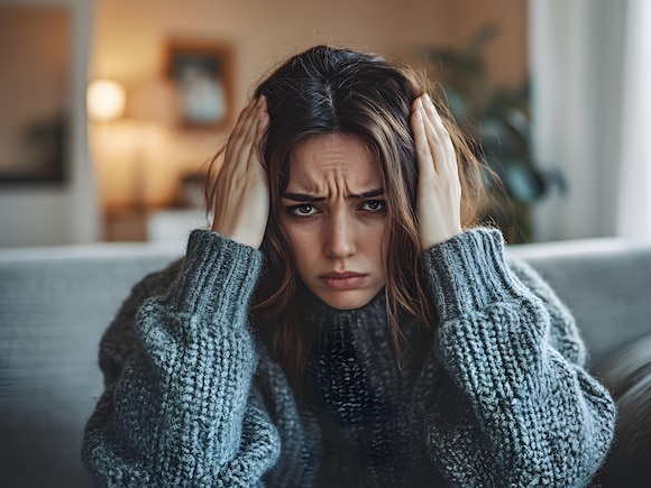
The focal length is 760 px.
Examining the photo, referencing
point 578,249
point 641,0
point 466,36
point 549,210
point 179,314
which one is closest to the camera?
point 179,314

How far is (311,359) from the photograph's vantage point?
1.11m

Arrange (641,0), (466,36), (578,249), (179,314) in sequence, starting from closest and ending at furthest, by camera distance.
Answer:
1. (179,314)
2. (578,249)
3. (641,0)
4. (466,36)

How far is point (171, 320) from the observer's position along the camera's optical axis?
96cm

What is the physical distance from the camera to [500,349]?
93 cm

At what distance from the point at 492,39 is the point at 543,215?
1.62 metres

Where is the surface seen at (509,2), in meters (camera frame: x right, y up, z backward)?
(1.02, 1.35, -4.21)

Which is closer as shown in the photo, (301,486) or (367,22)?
(301,486)

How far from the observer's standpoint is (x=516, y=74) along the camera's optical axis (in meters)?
4.14

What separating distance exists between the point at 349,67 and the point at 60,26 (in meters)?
3.53

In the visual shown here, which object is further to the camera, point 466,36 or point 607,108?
point 466,36

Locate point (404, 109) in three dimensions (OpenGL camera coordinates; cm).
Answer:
(11, 18, -102)

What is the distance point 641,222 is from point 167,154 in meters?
3.31

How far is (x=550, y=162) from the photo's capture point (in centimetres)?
312

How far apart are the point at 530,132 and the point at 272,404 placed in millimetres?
2256

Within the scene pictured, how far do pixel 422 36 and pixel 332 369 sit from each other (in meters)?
4.33

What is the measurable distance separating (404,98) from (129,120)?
4064mm

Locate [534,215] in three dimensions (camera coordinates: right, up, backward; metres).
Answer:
(0.89, 0.12, -3.19)

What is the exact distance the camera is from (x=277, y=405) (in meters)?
1.08

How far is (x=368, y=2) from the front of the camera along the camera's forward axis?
16.8 ft

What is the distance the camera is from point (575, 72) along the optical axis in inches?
113

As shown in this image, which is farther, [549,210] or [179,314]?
[549,210]

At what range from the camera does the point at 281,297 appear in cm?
107
